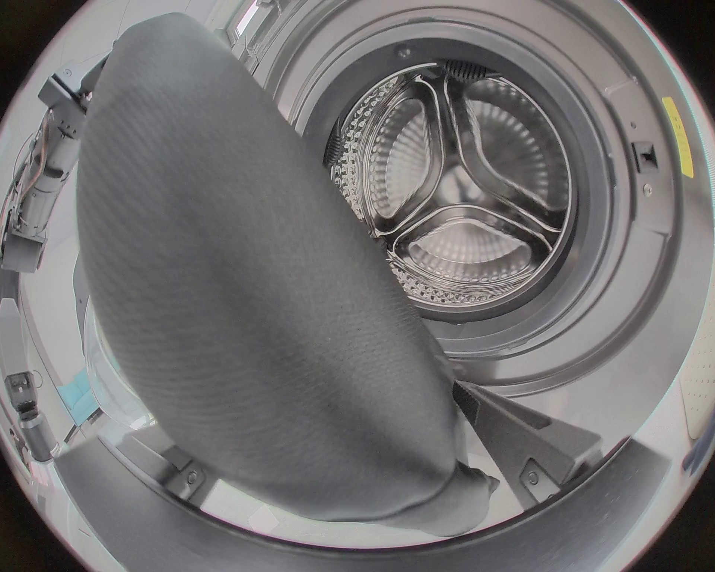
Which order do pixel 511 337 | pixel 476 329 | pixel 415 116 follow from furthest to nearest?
1. pixel 415 116
2. pixel 476 329
3. pixel 511 337

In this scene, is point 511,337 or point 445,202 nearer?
point 511,337

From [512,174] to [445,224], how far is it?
6.96 inches

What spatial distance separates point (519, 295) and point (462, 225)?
10.13 inches

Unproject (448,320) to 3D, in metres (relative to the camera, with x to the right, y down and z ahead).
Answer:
(0.120, 0.047, 0.243)

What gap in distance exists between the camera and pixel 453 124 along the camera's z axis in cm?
28.4

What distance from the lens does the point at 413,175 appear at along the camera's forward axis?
0.39m

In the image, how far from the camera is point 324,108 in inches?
6.11

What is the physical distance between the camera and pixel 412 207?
42.7cm

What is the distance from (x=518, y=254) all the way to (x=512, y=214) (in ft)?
0.31

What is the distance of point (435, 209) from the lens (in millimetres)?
393

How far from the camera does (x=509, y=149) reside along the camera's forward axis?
259 mm

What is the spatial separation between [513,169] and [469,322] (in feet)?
1.03

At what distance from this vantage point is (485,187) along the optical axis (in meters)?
0.31

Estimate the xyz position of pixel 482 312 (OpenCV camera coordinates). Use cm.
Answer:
(15.2, 3.4, 21.1)

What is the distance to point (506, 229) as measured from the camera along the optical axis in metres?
0.33

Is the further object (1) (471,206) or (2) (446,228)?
(2) (446,228)

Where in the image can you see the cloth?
(260, 298)
